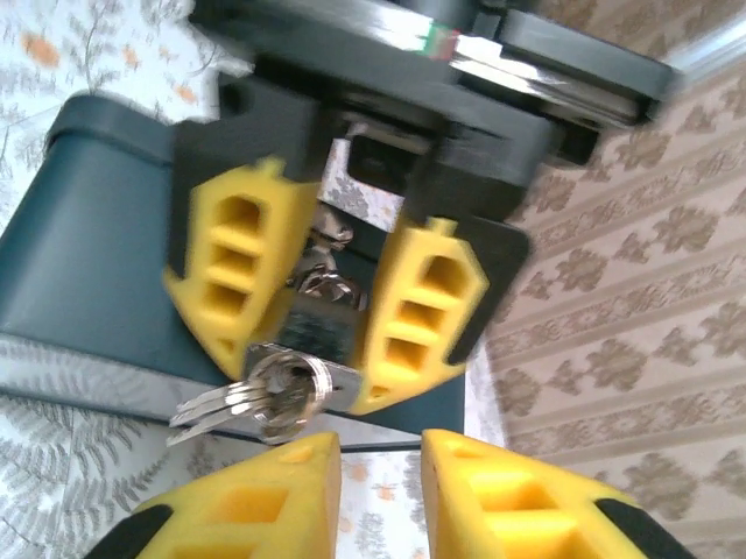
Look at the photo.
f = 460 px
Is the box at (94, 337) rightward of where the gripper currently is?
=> No
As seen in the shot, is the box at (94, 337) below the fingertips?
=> No.
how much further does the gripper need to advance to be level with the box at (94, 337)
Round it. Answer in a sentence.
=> The forward offset of the box at (94, 337) from the gripper's fingertips along the tool axis is 0.03 metres.
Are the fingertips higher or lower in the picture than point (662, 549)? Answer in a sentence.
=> In the picture, the fingertips appear higher than point (662, 549).
